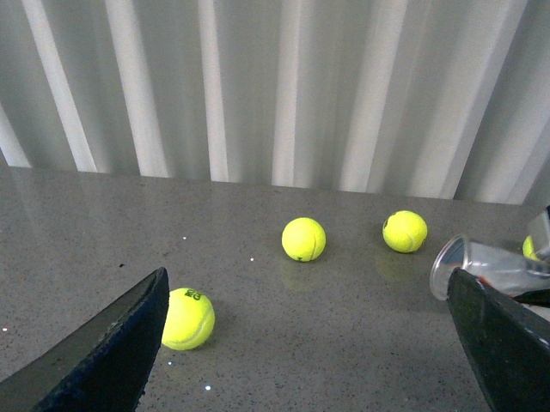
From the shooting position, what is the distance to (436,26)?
0.572 meters

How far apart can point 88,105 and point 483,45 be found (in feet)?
2.384

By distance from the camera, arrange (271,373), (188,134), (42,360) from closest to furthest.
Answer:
(42,360) < (271,373) < (188,134)

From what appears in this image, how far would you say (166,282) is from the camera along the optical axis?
10.1 cm

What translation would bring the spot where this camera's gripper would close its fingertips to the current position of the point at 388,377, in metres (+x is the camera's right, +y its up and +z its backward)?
(0.117, -0.162, -0.273)

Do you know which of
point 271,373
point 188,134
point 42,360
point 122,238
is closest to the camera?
point 42,360

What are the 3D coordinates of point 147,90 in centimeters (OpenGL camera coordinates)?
(-23.8, 22.6, -63.8)

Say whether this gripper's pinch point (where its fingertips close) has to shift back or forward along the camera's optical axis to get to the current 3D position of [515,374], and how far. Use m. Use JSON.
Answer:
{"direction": "back", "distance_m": 0.026}

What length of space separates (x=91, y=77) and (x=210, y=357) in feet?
1.882

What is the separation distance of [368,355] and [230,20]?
548mm

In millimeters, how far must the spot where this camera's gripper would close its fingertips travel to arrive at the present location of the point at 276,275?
407

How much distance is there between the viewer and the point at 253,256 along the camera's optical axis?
0.536 m

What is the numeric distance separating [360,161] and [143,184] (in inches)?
17.82

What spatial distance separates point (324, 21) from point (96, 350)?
618mm

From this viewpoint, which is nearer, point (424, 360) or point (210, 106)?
point (424, 360)

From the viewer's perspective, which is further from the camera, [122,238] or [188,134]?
[188,134]

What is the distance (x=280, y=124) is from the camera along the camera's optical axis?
26.21 inches

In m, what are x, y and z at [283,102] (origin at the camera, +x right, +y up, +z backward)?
(0.016, 0.203, -0.641)

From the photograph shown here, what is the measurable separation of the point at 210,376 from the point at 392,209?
1.593 feet

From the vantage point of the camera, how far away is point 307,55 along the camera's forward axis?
589 millimetres

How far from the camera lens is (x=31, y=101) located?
694 mm

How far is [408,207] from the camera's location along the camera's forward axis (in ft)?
2.299

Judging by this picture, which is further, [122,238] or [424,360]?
[122,238]

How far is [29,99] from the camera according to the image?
2.264 ft

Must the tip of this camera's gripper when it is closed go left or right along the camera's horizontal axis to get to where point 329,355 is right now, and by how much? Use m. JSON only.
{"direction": "right", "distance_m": 0.054}

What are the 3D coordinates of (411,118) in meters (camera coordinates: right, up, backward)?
(0.265, 0.181, -0.663)

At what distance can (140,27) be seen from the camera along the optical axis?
0.577 m
